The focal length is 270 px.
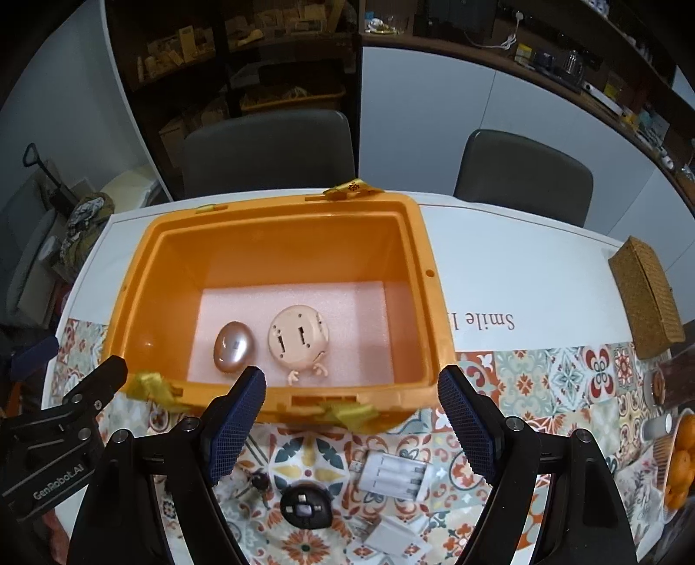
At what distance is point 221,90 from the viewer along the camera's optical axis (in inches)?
32.89

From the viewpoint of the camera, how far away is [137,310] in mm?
200

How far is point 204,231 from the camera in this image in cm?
24.8

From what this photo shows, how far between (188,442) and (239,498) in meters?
0.260

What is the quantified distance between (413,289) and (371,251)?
0.101 meters

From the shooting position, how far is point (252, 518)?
0.215 meters

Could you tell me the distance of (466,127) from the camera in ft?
2.213

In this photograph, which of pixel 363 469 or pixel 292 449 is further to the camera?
pixel 292 449

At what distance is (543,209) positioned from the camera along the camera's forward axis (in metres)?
0.462

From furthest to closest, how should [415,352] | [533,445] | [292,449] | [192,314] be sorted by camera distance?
[192,314], [292,449], [415,352], [533,445]

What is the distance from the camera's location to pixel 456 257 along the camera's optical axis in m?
0.393

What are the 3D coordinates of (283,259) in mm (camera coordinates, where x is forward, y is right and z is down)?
(302, -79, -46)

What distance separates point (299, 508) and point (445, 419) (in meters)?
0.192

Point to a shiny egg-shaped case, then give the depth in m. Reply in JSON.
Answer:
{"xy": [233, 348], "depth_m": 0.277}

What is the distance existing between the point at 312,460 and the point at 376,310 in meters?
0.195

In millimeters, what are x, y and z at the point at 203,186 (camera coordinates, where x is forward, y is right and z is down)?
(492, -328, -251)

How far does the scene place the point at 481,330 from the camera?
1.095 feet
